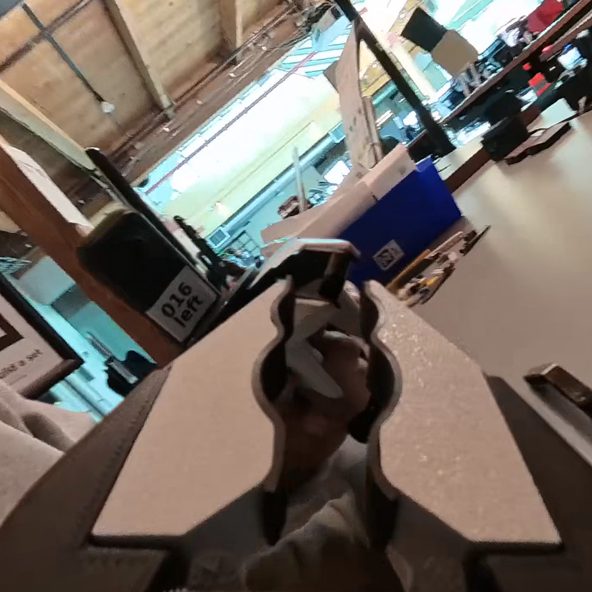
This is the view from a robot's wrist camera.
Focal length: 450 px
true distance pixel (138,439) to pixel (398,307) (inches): 2.7
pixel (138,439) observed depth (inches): 3.1
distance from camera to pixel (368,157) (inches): 55.9
